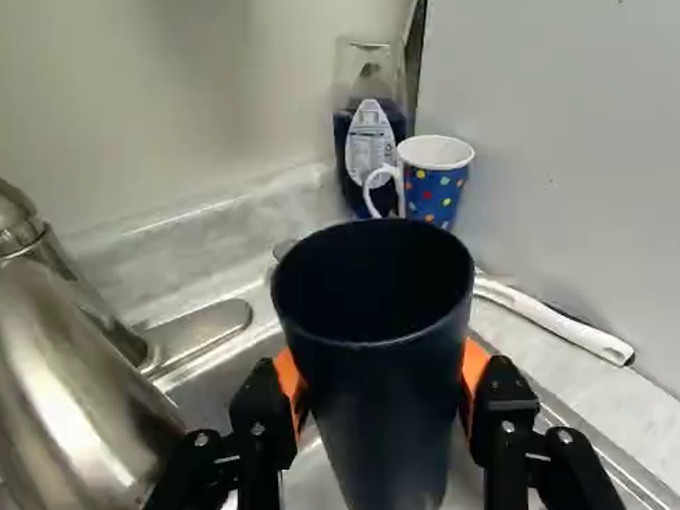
Question: Work out whether the spot at column 376, row 241 or the bottle at column 370, row 139 is the more distant one.
Answer: bottle at column 370, row 139

Question: In this picture, how far from the camera is the white-handled brush at column 555, row 321 (cm)?
Answer: 33.4

Question: how far away is the dotted mug at column 434, row 184 from the camera in this shot
Report lengths in cm.
Answer: 36.2

